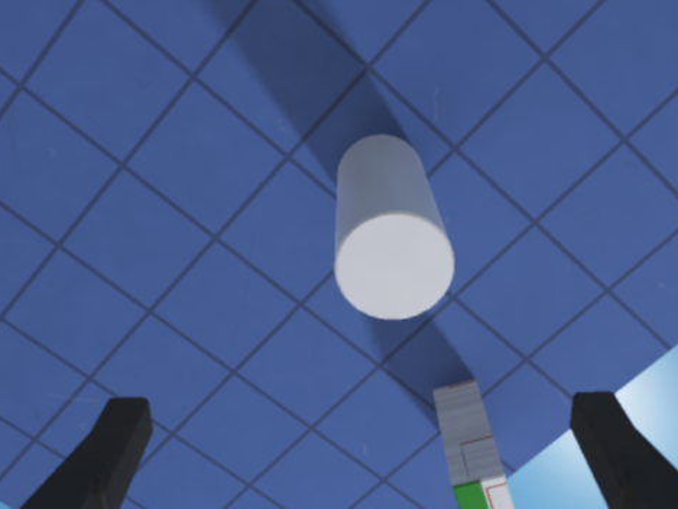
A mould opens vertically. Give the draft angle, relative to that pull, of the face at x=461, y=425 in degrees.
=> roughly 0 deg
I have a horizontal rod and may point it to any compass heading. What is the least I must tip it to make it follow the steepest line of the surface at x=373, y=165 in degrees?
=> roughly 90 deg
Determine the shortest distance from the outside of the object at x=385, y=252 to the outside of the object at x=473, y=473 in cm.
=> roughly 9.0 centimeters
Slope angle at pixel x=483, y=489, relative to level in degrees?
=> roughly 1 deg
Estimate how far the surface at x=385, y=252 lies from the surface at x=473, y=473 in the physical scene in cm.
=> roughly 11.7 centimeters
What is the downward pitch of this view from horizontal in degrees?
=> roughly 66 deg
